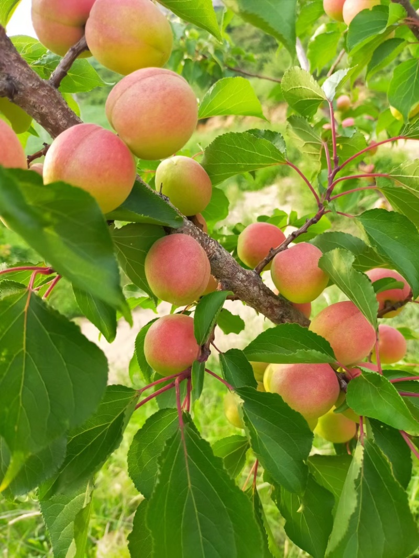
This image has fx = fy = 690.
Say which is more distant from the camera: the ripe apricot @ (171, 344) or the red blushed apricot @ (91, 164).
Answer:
ripe apricot
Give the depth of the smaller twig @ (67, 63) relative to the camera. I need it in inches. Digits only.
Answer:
14.6
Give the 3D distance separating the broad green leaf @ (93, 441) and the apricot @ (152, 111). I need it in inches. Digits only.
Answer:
7.3
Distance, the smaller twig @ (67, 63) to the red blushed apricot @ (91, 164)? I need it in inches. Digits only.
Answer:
3.2
